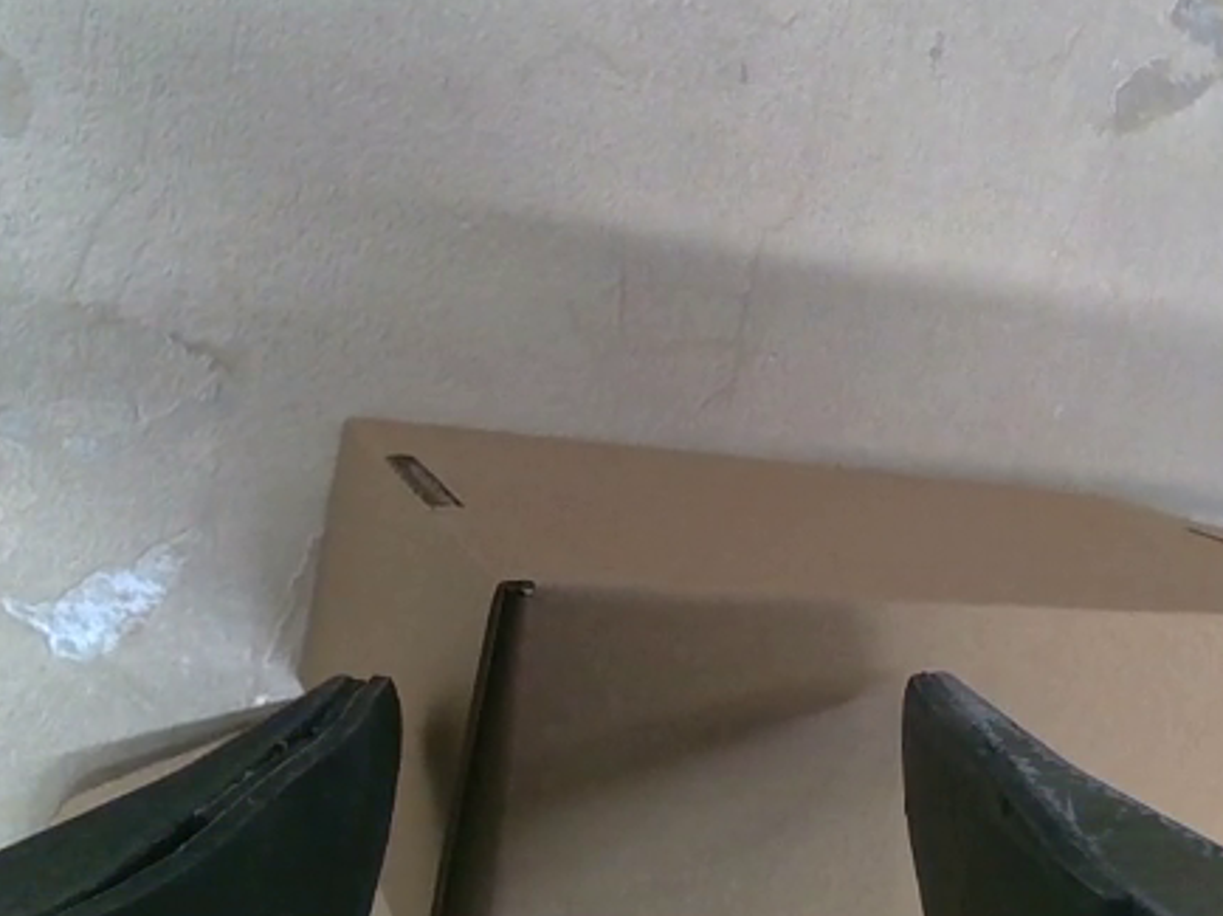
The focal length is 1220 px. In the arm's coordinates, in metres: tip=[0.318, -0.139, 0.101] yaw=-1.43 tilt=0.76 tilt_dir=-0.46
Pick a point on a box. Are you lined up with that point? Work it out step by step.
Box: pixel (643, 618)
Where the gripper would land if lowered vertically: (645, 701)
Error right in the picture: about -0.002 m
Error up in the picture: about 0.012 m
Picture right, in the arm's axes = (cos(yaw), sin(yaw)) = (cos(-1.43), sin(-1.43)) = (0.140, -0.990)
Picture up, in the arm's axes = (-sin(yaw), cos(yaw)) = (0.990, 0.140)
Move = error right * picture right + error up * picture up = -0.002 * (0.140, -0.990) + 0.012 * (0.990, 0.140) = (0.012, 0.004) m
New position = tip + move = (0.318, -0.139) + (0.012, 0.004) = (0.330, -0.135) m
Length of the move = sqrt(0.012^2 + 0.004^2) = 0.013 m
Lined up (within 0.02 m)? 0.013 < 0.02, so yes
